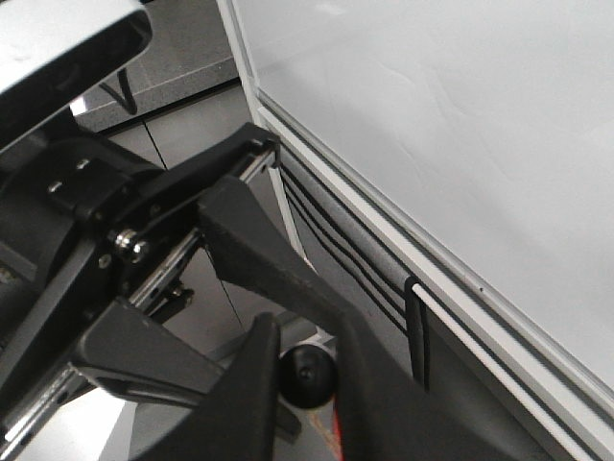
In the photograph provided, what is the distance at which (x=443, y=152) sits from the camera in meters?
0.348

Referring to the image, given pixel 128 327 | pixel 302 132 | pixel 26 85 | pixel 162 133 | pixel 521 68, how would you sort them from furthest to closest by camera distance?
pixel 162 133
pixel 302 132
pixel 521 68
pixel 128 327
pixel 26 85

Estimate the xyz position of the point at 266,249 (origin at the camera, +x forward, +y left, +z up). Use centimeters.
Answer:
(17.5, 1.7, -1.1)

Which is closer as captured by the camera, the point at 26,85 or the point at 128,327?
the point at 26,85

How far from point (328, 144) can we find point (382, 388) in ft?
1.636

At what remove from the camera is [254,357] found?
89mm

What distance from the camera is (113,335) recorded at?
0.512 feet

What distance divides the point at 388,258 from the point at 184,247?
38.6 centimetres

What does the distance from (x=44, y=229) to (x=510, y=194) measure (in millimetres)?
259

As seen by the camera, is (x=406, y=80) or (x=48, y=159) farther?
(x=406, y=80)

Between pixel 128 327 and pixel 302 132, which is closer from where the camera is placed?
pixel 128 327

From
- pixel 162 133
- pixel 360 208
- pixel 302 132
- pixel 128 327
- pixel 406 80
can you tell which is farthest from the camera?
pixel 162 133

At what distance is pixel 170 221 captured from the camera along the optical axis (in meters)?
0.179

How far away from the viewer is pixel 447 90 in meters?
0.313

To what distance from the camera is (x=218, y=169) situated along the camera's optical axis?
0.192 metres

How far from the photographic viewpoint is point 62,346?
15.5 cm

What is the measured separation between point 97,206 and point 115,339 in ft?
0.145

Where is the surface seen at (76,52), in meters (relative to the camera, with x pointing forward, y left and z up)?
(0.129, 0.064, 0.046)

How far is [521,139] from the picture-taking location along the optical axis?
273 millimetres

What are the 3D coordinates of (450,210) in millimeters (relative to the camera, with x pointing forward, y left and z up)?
(374, -111, 8)

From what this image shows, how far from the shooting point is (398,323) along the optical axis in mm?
615

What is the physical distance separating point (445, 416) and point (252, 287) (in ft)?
0.433

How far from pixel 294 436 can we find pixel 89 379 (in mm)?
77
